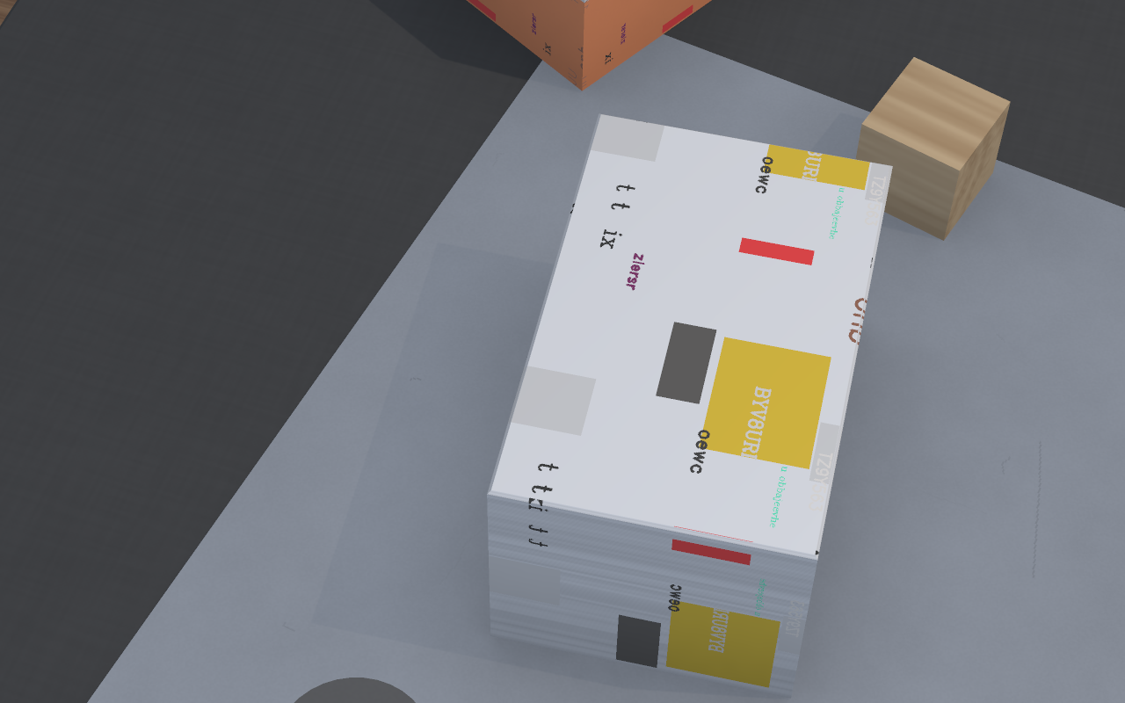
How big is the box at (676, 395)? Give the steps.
Actual size ≈ 13.7 cm
Edge pixels: (626, 664), (726, 136)
Size in the image = √((726 − 626)² + (664 − 136)²) = 537 px
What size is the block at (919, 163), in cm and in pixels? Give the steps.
Actual size ≈ 4.3 cm
Edge pixels: (894, 216), (961, 79)
Size in the image = √((961 − 894)² + (216 − 79)²) = 153 px
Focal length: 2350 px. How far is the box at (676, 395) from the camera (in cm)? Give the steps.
Depth = focal length × actual size / size in the image = 2350 × 13.7 / 537 = 60.0 cm
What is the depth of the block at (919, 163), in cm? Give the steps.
Depth = focal length × actual size / size in the image = 2350 × 4.3 / 153 = 66.0 cm
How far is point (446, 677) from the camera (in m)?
0.588
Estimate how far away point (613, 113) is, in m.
0.700
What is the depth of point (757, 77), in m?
0.710
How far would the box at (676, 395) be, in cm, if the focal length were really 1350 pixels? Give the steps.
Depth = focal length × actual size / size in the image = 1350 × 13.7 / 537 = 34.4 cm
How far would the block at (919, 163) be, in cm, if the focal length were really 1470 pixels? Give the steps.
Depth = focal length × actual size / size in the image = 1470 × 4.3 / 153 = 41.3 cm
